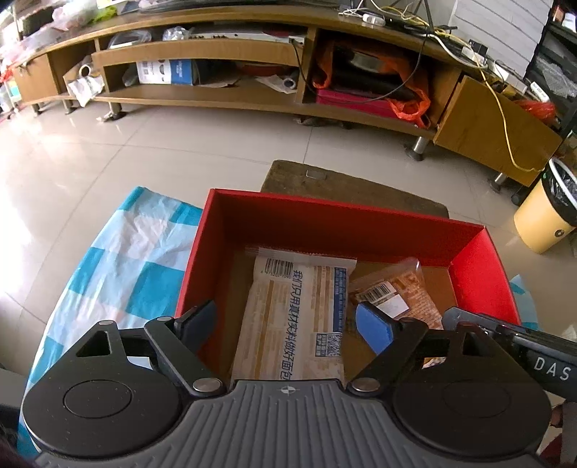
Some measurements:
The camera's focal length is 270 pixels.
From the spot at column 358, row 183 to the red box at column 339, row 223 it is 154 millimetres.
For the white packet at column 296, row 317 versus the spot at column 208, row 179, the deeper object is the spot at column 208, row 179.
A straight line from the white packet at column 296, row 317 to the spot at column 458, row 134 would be 723 millimetres long.
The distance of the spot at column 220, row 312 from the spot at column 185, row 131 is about 745 millimetres.
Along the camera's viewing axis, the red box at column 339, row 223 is 237 millimetres out.
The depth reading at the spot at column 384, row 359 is 70 millimetres.
